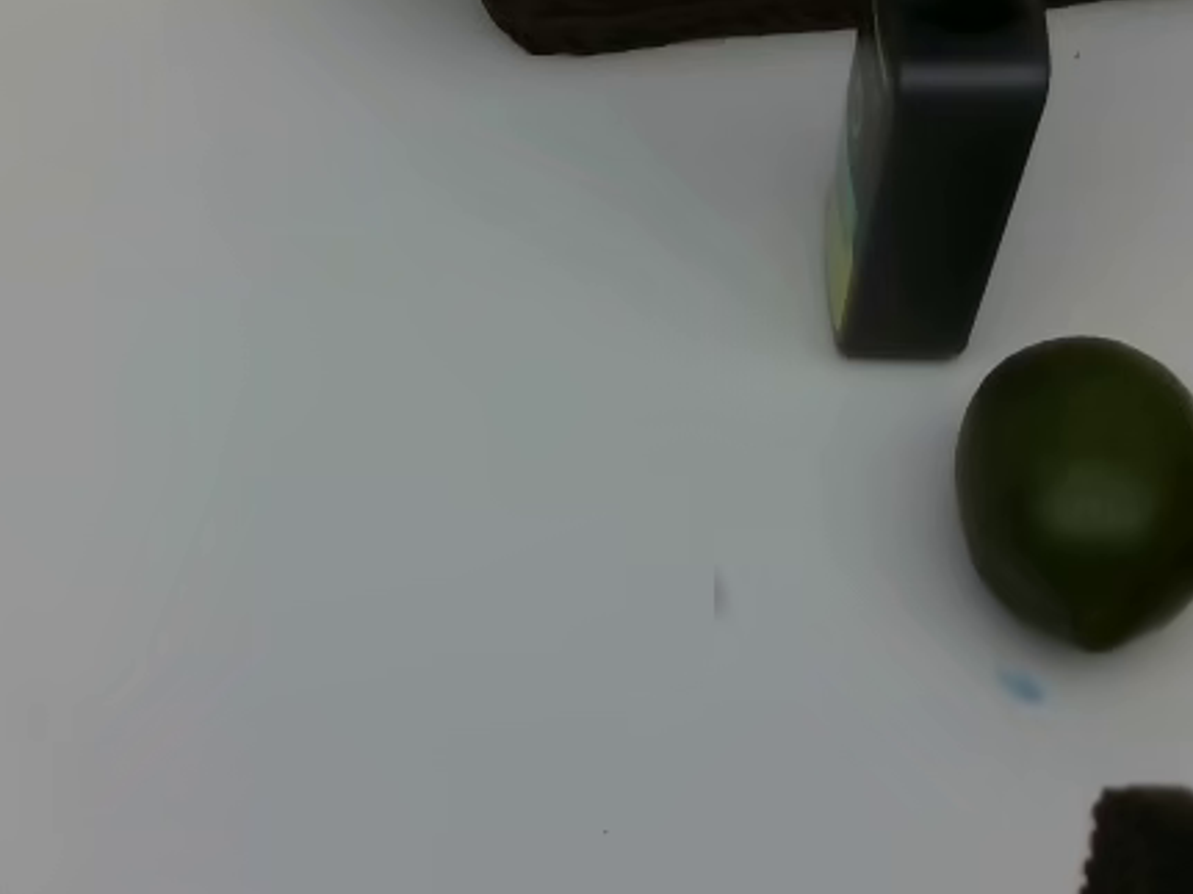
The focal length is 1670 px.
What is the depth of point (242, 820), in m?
0.380
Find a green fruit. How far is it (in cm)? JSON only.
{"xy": [1086, 471], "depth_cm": 37.1}
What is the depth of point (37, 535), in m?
0.425
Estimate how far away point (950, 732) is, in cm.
38.6
